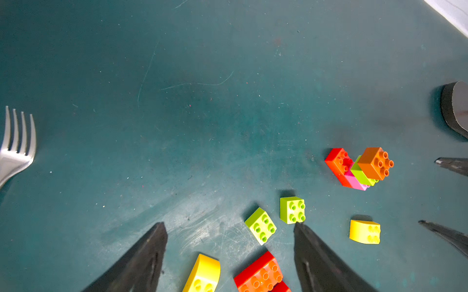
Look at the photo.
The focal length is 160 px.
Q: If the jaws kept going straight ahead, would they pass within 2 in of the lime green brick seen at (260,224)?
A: No
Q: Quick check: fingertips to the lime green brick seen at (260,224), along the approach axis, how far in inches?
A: 3.7 in
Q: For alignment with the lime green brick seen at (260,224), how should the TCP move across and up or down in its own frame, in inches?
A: Right by 1.6 in / down by 4.5 in
